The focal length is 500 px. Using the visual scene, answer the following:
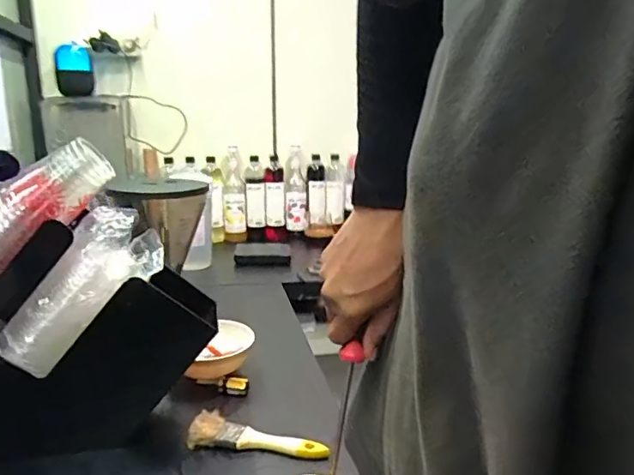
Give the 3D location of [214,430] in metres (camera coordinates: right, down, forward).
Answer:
(-0.129, 0.243, 0.624)

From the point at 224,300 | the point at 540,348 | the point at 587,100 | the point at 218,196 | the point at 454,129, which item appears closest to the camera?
the point at 587,100

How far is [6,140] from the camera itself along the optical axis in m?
1.196

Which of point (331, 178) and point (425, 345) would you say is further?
point (331, 178)

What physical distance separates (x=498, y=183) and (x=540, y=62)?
48 mm

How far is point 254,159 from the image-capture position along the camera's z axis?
5.626ft

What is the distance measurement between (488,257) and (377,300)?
22.2 cm

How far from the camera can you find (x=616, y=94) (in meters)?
0.164

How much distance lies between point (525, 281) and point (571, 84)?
2.99 inches

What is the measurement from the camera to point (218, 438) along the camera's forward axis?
619 millimetres

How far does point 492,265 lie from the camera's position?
0.217 meters

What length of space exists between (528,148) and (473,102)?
0.034 meters

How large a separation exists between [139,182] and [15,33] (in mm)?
653

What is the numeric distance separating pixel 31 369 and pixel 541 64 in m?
0.604

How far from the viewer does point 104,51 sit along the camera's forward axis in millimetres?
1443

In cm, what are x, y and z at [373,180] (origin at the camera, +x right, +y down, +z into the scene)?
(5.0, -5.0, 43.9)

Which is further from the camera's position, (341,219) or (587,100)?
(341,219)

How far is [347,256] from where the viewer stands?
0.441 metres

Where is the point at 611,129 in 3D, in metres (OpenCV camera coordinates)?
(0.097, -0.036, 0.166)

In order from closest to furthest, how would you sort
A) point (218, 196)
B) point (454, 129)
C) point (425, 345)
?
1. point (454, 129)
2. point (425, 345)
3. point (218, 196)

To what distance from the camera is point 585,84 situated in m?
0.172

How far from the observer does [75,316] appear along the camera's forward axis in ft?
1.835

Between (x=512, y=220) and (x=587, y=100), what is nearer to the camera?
(x=587, y=100)
